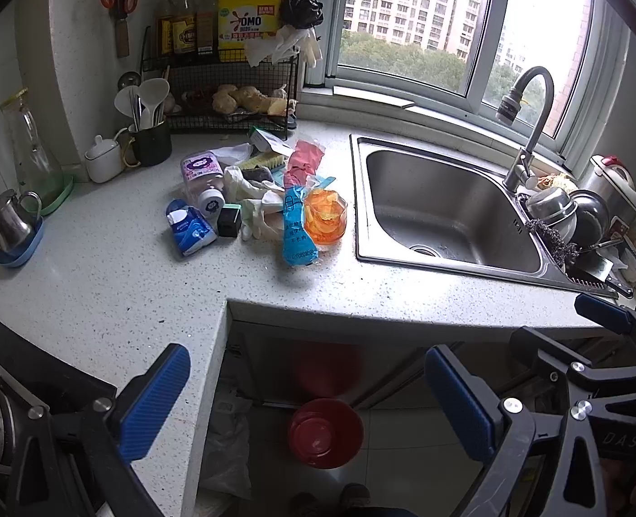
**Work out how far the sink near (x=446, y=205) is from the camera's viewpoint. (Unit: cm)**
71.4 cm

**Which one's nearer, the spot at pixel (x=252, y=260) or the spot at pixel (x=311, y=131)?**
the spot at pixel (x=252, y=260)

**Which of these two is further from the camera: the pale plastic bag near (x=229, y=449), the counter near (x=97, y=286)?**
the pale plastic bag

